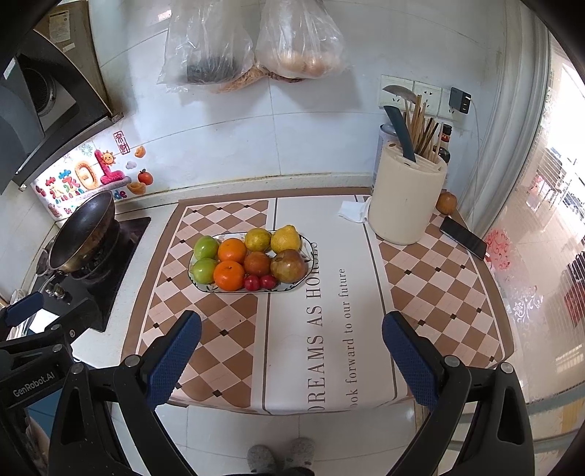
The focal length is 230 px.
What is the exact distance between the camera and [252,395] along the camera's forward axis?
12.77 inches

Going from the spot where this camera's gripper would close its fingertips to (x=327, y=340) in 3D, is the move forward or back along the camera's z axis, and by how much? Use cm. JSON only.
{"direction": "forward", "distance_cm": 25.1}

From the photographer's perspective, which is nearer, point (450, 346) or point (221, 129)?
point (450, 346)

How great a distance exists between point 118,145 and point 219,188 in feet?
1.25

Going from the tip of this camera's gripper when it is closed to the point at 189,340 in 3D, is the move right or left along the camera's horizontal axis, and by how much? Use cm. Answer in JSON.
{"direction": "left", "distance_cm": 5.0}

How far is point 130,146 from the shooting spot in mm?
508

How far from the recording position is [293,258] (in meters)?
0.42

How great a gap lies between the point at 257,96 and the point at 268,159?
0.19m

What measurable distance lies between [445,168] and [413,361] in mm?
442

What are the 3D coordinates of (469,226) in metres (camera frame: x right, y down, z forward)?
(0.579, -0.072, 0.565)

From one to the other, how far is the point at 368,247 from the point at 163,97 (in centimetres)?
64.2

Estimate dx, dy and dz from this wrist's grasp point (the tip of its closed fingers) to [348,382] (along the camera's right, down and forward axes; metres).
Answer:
(0.096, 0.189, 0.198)

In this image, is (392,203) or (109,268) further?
(109,268)

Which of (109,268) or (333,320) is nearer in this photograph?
(333,320)

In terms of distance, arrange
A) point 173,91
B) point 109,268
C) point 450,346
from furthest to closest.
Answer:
point 109,268
point 173,91
point 450,346

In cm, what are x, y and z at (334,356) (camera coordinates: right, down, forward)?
(7.6, 18.7, 36.0)

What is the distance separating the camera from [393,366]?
333mm

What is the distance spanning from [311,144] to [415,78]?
0.34 m

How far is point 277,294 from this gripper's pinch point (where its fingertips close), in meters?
0.33

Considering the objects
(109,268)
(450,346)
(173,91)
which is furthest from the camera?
(109,268)

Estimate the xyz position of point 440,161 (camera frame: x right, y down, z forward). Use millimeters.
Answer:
(316, -184, 375)

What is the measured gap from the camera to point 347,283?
0.45 m

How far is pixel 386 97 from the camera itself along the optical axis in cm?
43.0

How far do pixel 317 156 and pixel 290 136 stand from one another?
9.8cm

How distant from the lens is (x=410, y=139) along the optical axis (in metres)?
0.36

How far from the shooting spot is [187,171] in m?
0.61

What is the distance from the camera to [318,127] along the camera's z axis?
1.692ft
